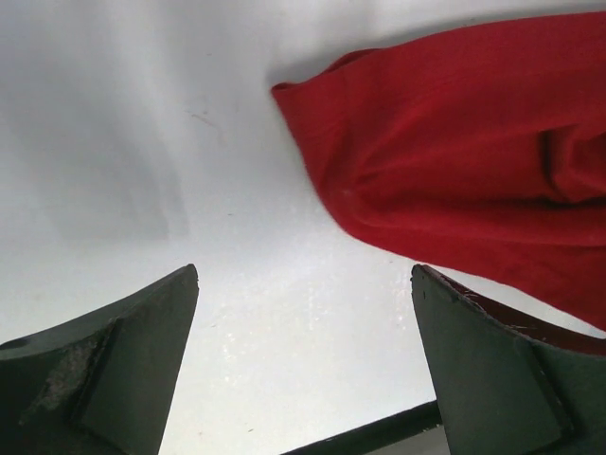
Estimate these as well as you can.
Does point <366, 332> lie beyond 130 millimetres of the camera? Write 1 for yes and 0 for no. 1
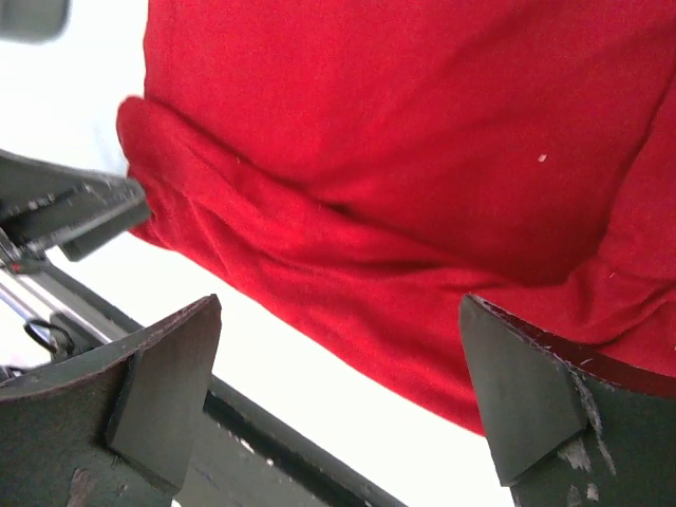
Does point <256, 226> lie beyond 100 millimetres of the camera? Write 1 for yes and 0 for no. 1
